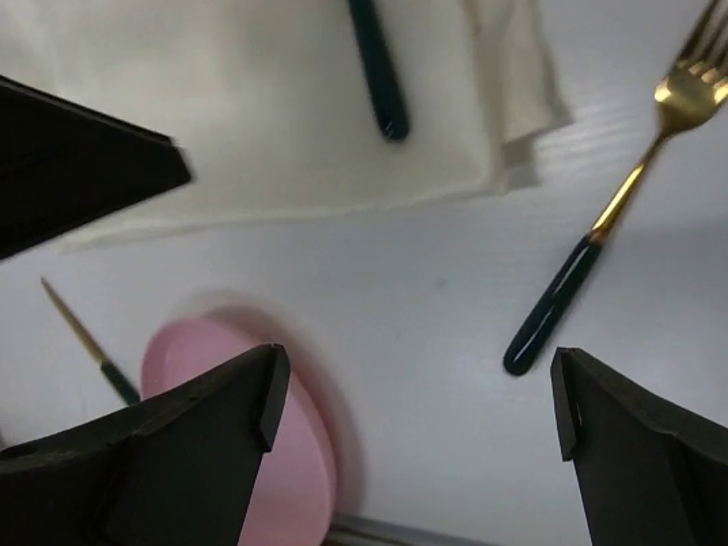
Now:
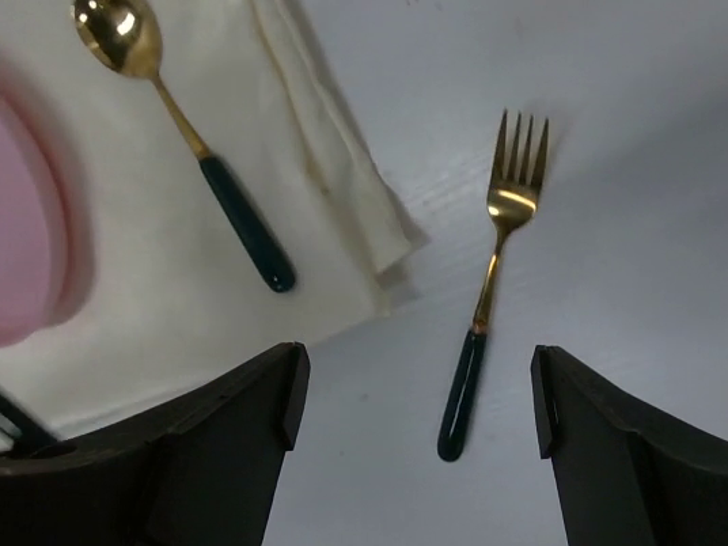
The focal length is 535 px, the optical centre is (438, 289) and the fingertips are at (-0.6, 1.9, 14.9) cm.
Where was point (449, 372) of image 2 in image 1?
[543, 282]
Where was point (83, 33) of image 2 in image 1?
out of view
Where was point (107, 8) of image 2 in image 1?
out of view
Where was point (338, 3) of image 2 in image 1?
out of view
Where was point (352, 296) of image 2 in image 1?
[468, 161]
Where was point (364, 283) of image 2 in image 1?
[487, 149]
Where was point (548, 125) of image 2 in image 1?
out of view
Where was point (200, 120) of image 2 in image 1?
out of view
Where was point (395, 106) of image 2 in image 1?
out of view
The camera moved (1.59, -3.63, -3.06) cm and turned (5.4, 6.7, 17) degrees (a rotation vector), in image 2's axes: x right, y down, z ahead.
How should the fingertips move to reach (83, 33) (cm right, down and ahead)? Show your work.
Same point in image 1: out of view, so can't triangulate
Depth by eye ≈ 27.6 cm
Right of the camera ≈ -18.6 cm
Down from the camera ≈ -13.4 cm
From the fingertips = (right, down, depth) - fingertips = (-18.6, -13.4, 27.6) - (-0.6, 1.9, 14.9) = (-18.0, -15.3, 12.7) cm
Would closing now pinch that exact spot? no
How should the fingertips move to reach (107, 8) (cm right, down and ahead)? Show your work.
Same point in image 1: out of view, so can't triangulate
Depth by eye ≈ 27.2 cm
Right of the camera ≈ -17.1 cm
Down from the camera ≈ -14.5 cm
From the fingertips = (right, down, depth) - fingertips = (-17.1, -14.5, 27.2) - (-0.6, 1.9, 14.9) = (-16.5, -16.4, 12.3) cm
Would closing now pinch that exact spot? no
